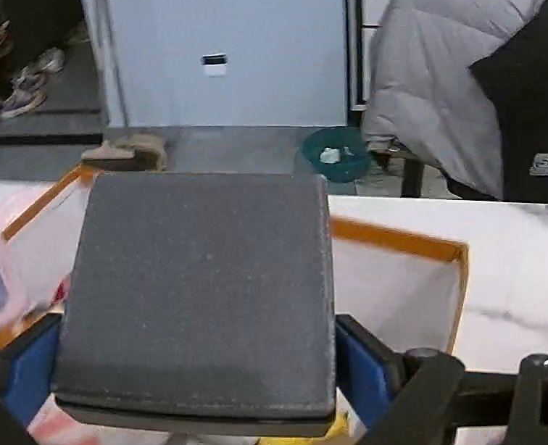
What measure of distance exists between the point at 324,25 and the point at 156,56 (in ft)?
2.000

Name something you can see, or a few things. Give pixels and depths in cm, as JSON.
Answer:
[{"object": "dark grey box", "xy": [201, 293], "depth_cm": 12.6}]

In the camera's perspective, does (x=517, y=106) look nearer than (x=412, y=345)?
No

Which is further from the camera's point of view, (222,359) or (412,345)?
(412,345)

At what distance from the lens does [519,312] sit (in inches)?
16.22

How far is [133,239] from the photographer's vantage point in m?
0.132

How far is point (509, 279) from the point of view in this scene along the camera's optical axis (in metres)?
0.441

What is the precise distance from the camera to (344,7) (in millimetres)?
1713

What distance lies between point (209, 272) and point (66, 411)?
4.8cm

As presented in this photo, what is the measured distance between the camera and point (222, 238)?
0.133 meters

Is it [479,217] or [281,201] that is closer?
[281,201]

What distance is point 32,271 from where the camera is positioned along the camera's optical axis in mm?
375

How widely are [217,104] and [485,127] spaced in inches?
52.44

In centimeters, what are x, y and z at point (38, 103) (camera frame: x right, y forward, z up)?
(-117.4, 249.0, 59.6)

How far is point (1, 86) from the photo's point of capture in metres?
2.571

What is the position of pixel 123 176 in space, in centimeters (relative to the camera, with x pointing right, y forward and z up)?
(-4.0, 14.2, 1.2)

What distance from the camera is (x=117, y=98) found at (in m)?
1.877

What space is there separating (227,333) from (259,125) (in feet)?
6.384
